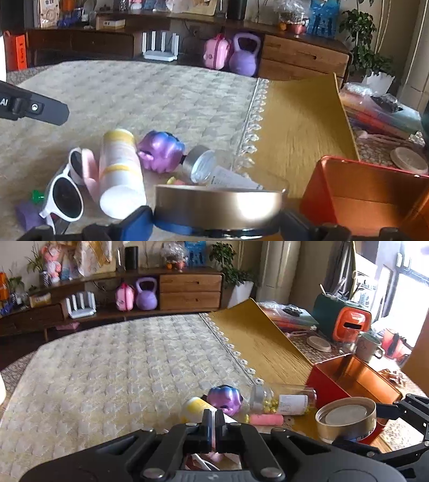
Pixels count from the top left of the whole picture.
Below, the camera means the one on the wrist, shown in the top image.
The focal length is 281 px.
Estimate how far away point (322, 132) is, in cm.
47.1
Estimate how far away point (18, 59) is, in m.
1.855
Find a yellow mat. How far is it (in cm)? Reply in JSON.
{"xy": [300, 122], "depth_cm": 49.1}
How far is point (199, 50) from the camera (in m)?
1.906
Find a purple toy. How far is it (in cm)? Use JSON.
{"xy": [161, 150], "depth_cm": 29.9}
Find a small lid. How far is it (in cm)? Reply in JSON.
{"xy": [409, 160], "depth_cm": 41.2}
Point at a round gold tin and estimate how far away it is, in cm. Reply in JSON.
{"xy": [219, 207], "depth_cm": 11.4}
